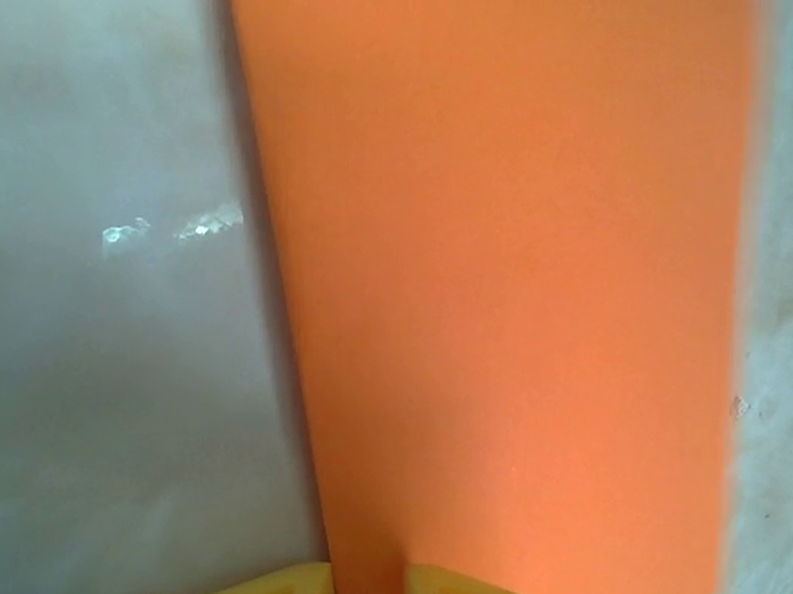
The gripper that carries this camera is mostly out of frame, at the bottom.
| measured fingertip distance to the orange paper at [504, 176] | 71 mm |
